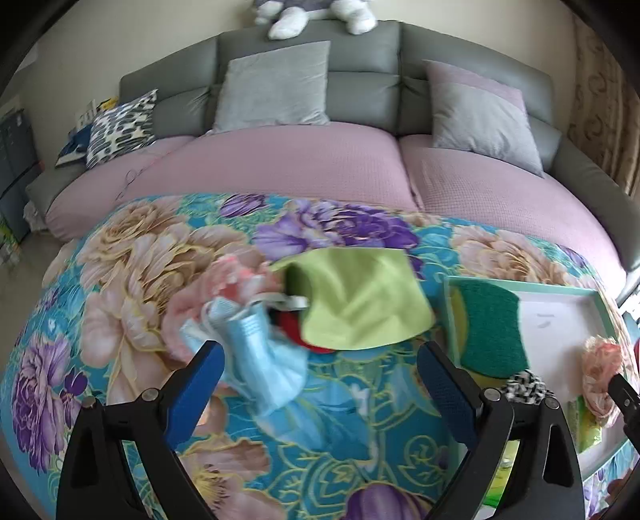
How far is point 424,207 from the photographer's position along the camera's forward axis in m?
0.41

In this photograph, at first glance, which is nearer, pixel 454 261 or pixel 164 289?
pixel 164 289

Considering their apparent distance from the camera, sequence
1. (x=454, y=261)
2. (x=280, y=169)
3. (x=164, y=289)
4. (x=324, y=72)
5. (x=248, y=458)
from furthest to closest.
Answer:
(x=324, y=72) > (x=280, y=169) > (x=454, y=261) > (x=164, y=289) > (x=248, y=458)

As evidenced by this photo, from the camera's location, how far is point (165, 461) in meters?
0.04

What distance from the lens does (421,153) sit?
1.873 ft

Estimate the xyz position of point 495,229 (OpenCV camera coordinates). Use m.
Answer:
(0.281, -0.073, 0.315)

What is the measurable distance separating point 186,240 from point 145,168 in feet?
1.88

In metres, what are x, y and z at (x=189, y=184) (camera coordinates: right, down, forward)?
(-0.264, -0.185, 0.427)

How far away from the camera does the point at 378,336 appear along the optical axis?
0.18 metres

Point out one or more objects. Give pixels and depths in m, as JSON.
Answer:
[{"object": "pale blue pleated cloth", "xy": [260, 352], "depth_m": 0.145}, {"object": "thin lime-green cloth", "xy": [360, 304], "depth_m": 0.208}, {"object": "floral blanket", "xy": [132, 256], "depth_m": 0.275}]

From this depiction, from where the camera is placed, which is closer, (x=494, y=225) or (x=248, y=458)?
(x=248, y=458)

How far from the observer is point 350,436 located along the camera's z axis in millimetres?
152

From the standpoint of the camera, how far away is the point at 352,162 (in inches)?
17.86

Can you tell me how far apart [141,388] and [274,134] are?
2.077 feet

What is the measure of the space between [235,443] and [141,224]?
14.47 inches

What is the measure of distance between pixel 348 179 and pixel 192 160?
400mm

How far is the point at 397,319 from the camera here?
0.656 feet

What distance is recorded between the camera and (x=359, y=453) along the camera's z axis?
14.3cm
